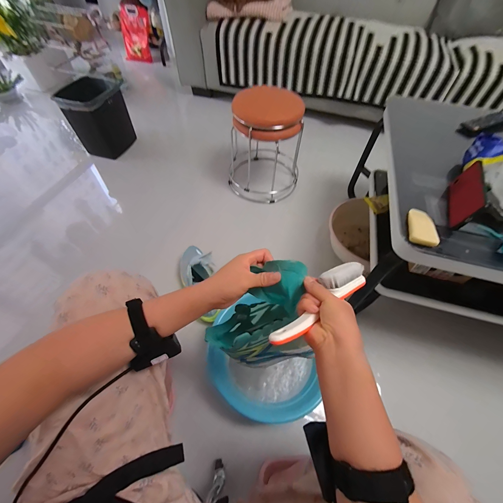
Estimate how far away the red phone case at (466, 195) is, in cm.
51.6
